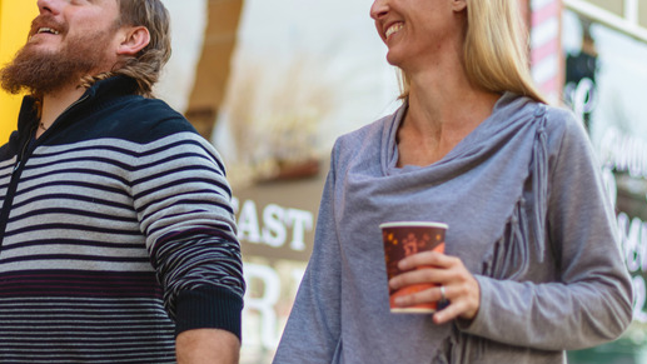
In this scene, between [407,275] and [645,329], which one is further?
[645,329]

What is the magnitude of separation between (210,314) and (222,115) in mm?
3849

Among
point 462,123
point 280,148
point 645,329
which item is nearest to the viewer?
point 462,123

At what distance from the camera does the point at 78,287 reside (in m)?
2.41

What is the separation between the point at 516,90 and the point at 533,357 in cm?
55

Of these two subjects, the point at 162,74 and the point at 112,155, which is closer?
the point at 112,155

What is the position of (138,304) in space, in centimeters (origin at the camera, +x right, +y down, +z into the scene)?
(-41, 27, 245)

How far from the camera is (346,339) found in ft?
7.47

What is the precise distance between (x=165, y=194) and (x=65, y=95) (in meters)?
0.54

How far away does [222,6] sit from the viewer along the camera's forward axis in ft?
20.0

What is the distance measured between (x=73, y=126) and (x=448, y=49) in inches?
35.9

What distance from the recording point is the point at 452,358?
2116 mm

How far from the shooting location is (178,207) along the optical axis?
2401 mm

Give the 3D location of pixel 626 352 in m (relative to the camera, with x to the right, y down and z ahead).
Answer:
(1.98, 1.11, 7.40)

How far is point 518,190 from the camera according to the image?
7.03 feet

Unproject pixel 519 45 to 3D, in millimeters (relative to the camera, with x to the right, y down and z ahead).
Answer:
(418, -291, 2395)

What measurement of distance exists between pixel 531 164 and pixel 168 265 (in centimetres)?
78

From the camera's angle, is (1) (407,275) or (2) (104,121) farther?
(2) (104,121)

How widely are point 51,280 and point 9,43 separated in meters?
1.73

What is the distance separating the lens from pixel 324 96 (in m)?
6.26

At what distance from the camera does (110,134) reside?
2.55 meters

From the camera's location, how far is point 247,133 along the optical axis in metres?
6.13

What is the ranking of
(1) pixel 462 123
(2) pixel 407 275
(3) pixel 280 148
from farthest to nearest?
(3) pixel 280 148 > (1) pixel 462 123 > (2) pixel 407 275
